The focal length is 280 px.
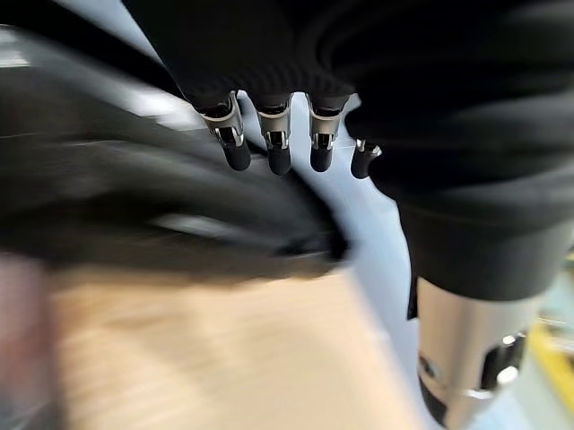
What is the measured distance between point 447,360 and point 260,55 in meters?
0.092

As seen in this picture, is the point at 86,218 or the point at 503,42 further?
the point at 86,218

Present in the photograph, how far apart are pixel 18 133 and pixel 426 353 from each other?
0.641 feet

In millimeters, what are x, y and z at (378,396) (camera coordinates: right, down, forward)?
(68, 133, 226)

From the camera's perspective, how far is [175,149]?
19.1cm

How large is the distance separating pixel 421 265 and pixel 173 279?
141 millimetres

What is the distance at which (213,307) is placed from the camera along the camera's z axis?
0.572 feet

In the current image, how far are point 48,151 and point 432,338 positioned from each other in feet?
0.605

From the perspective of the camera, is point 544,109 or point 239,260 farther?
point 239,260

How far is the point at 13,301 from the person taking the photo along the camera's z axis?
118 mm

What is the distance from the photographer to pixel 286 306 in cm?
21.0

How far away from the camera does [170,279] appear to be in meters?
0.164

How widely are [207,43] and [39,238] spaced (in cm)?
11.9

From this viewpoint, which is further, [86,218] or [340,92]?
[86,218]

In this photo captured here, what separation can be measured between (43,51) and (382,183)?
0.216 metres

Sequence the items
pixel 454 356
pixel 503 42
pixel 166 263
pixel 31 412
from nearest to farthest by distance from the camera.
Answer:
pixel 503 42
pixel 454 356
pixel 31 412
pixel 166 263

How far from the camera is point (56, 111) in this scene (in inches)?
5.92

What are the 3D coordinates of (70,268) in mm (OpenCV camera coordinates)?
(-106, 18, 135)

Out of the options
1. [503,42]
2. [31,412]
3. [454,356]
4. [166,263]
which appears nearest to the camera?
[503,42]

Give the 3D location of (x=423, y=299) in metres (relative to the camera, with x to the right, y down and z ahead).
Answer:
(0.035, 0.018, 0.075)

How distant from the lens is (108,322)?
0.448 feet

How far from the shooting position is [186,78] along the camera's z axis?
81 millimetres

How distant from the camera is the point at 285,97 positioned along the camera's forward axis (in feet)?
0.380
